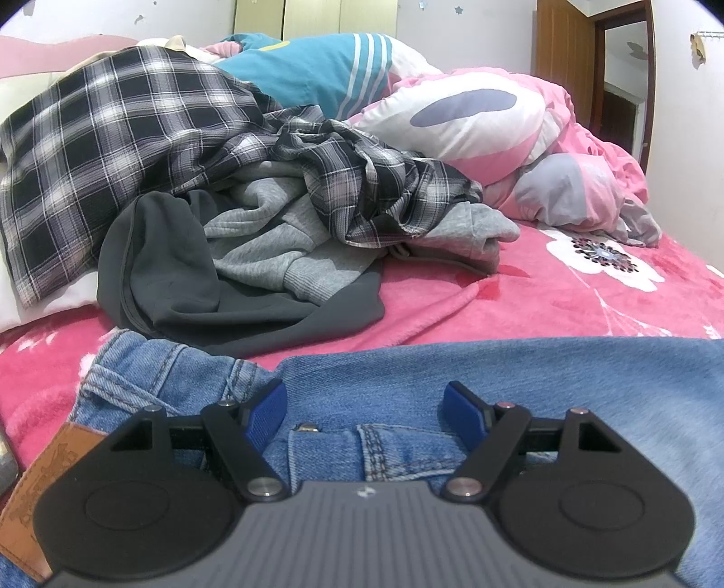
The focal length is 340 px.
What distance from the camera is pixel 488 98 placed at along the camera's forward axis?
0.447 meters

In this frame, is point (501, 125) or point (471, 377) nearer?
point (471, 377)

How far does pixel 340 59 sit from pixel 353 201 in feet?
1.223

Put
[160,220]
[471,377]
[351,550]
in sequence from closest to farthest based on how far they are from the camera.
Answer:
1. [351,550]
2. [471,377]
3. [160,220]

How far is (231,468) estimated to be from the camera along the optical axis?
62mm

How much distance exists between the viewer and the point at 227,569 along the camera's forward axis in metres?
0.036

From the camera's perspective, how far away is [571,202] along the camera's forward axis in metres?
0.466

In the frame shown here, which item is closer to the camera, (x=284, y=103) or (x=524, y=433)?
(x=524, y=433)

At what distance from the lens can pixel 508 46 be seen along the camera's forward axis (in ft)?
6.155

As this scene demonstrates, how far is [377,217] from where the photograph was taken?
0.274m

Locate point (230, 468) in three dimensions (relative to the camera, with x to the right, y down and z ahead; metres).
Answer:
(-0.029, 0.035, 0.062)

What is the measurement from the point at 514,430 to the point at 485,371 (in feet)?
0.285

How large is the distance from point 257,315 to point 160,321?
6.2cm

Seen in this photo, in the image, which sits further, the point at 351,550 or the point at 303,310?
the point at 303,310

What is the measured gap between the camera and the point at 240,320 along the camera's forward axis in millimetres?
196

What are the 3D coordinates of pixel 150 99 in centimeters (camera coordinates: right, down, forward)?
(-19.9, -19.4, 21.9)

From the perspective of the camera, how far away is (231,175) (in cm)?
26.8

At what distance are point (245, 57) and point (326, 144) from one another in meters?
0.339

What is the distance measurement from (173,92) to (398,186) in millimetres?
245

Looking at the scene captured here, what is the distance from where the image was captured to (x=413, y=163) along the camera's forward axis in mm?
301

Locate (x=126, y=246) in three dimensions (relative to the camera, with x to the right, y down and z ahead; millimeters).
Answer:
(-166, -43, 189)

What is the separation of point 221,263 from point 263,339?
0.087m

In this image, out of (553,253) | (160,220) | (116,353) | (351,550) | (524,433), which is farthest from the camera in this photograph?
(553,253)
